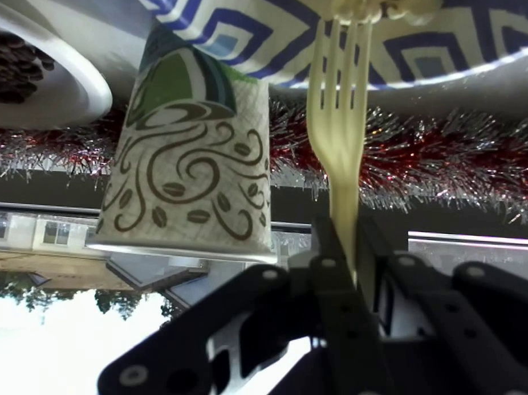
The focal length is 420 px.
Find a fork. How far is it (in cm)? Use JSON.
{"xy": [334, 116], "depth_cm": 16.8}
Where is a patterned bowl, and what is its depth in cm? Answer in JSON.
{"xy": [246, 23], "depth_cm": 16.7}
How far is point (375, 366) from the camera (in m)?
0.076
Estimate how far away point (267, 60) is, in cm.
17.8
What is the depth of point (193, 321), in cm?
9.9
